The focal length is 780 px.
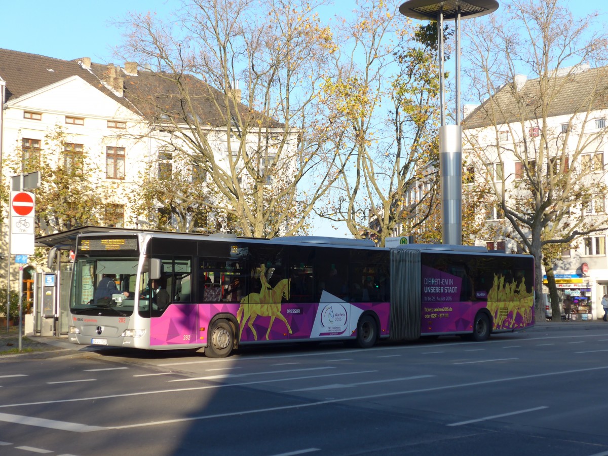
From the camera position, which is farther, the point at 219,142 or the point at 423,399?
the point at 219,142

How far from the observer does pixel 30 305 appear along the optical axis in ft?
129

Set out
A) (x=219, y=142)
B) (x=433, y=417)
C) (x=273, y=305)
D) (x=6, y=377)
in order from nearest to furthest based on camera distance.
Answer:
(x=433, y=417)
(x=6, y=377)
(x=273, y=305)
(x=219, y=142)

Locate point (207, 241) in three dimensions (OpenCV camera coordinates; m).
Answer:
(-2.33, 0.34, 18.91)

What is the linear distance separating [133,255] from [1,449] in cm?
1010

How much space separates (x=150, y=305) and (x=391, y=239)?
15.5 m

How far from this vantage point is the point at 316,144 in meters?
32.5

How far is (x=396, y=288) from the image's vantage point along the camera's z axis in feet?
79.6

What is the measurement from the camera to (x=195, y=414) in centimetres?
992

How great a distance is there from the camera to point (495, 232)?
50.4 metres

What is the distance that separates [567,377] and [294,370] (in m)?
5.31

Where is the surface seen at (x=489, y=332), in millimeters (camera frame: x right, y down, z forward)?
(6529, 3679, 27438)

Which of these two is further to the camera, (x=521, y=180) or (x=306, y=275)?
(x=521, y=180)

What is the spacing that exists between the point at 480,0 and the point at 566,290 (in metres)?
39.5

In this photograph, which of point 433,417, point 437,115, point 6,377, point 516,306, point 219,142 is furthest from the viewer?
point 219,142

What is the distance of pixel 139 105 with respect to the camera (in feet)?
105

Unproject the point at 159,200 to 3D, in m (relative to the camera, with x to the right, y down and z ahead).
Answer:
(-7.56, -1.42, 40.91)

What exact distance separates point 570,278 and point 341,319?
1847 inches

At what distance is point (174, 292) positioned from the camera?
1806 centimetres

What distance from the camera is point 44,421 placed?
9242mm

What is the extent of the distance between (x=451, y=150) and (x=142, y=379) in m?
21.2

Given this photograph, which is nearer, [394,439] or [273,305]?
[394,439]

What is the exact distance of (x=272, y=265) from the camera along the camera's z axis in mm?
20438
